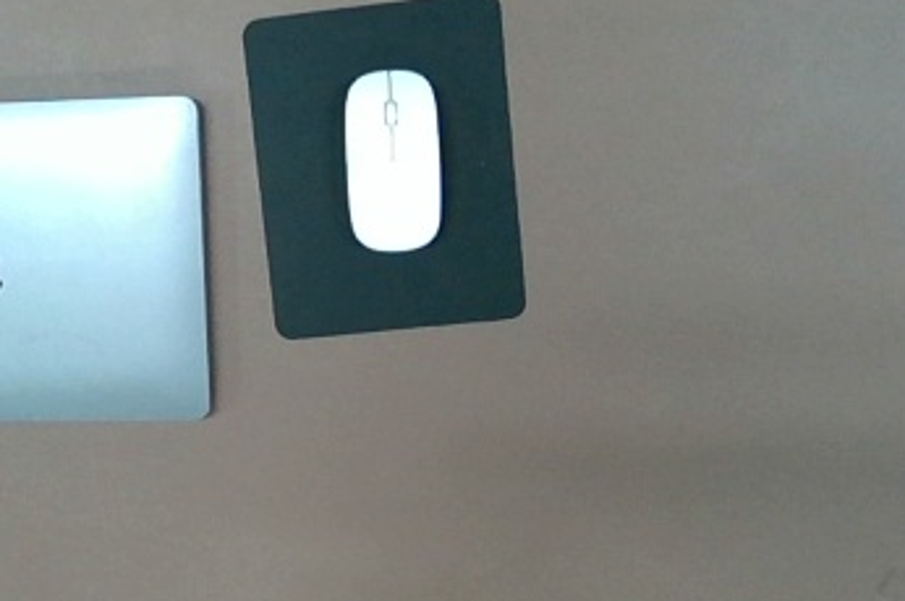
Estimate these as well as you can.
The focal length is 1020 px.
- width across the mouse at (x=393, y=134): 6 cm.
- the mouse at (x=393, y=134) longest dimension: 11 cm.
- the mouse at (x=393, y=134) z distance from camera: 63 cm.
